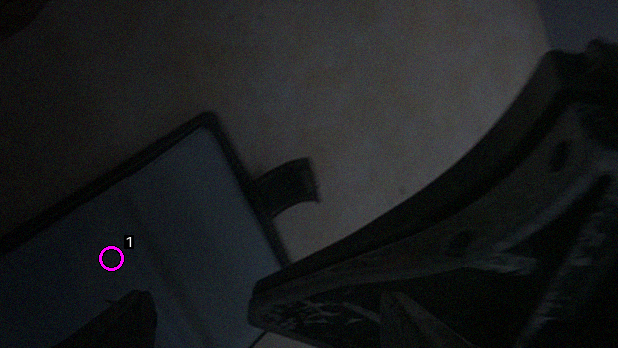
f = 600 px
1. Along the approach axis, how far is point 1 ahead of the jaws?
6.2 centimeters
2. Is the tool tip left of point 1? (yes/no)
no
